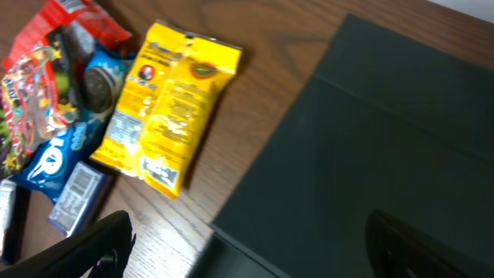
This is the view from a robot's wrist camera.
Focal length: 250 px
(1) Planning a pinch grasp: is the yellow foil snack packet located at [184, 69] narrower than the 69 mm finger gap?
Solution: no
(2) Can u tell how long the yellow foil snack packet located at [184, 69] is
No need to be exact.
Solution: approximately 166 mm
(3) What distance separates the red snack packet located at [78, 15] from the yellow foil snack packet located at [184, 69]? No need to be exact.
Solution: approximately 146 mm
